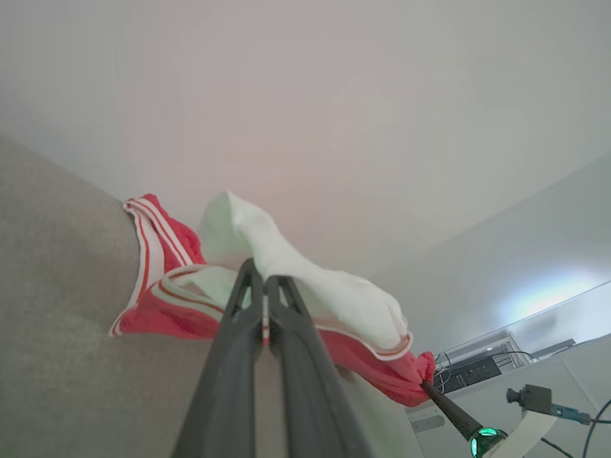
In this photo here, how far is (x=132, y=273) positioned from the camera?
0.235 metres

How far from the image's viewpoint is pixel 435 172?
1.776 ft

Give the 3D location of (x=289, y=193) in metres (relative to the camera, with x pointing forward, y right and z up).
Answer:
(0.504, -0.027, 0.058)

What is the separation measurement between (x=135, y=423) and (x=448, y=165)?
21.31 inches

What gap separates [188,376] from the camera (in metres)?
0.224

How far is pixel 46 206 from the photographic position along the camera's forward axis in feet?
0.663

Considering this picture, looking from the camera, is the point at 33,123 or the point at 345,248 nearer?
the point at 33,123

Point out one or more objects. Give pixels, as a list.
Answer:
- white sleeve (304, 279)

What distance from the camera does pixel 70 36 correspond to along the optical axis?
10.61 inches

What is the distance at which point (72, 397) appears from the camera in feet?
0.492

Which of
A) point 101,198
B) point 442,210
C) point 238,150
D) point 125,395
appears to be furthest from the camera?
point 442,210

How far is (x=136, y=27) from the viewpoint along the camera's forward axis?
0.284 metres

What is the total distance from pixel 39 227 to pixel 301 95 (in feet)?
1.010

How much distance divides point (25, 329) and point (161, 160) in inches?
11.45

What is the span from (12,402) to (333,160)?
43.2cm

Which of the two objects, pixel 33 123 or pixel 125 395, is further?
pixel 33 123

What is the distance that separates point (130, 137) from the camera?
36.1cm

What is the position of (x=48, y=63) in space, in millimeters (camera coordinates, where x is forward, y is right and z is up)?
(277, -264, 171)
